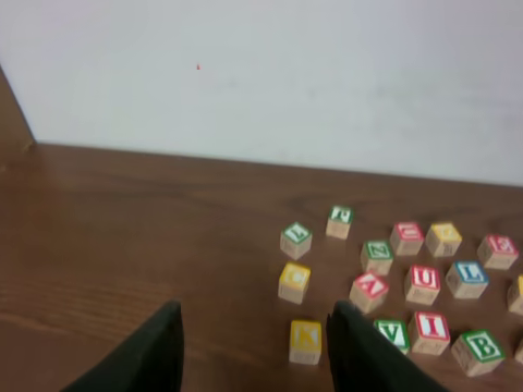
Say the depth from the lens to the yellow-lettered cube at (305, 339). About 35 centimeters.
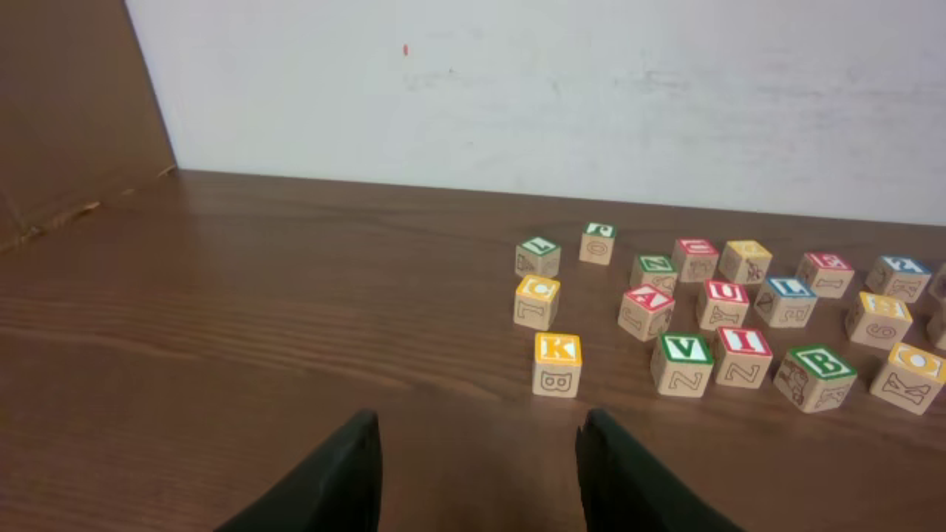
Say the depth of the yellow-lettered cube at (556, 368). About 31 centimeters.
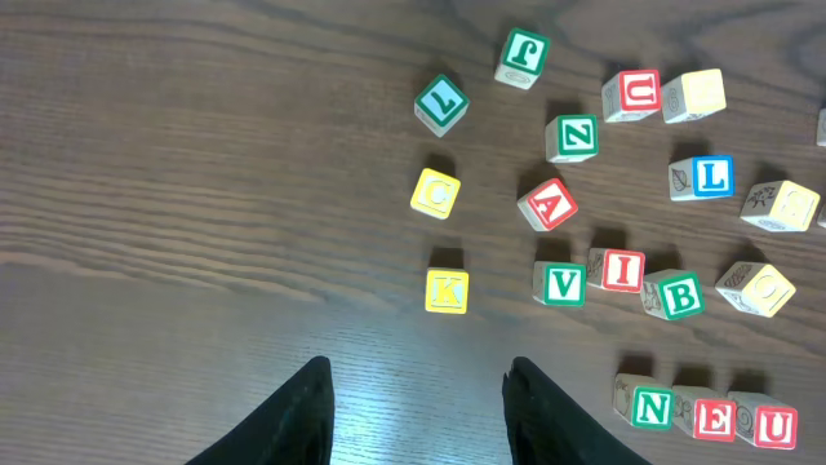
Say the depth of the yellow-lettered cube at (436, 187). About 31 centimeters.
